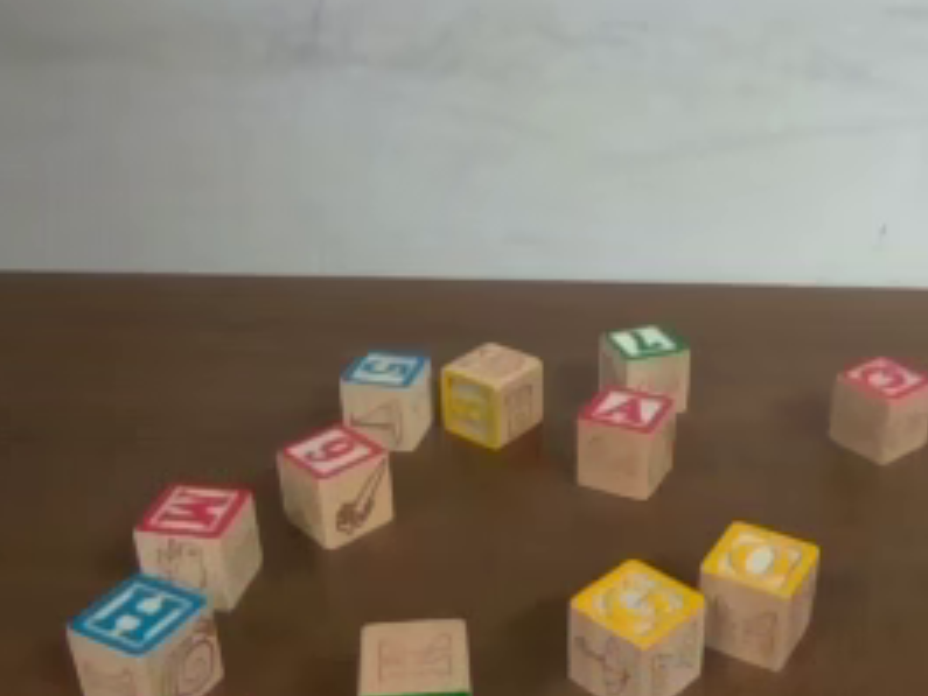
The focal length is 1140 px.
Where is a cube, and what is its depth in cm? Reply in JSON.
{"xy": [758, 568], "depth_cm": 35.1}
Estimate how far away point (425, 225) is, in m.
0.611
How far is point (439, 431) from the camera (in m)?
0.475
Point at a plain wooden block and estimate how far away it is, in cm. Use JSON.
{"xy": [418, 694], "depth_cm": 30.1}
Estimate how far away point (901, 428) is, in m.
0.459
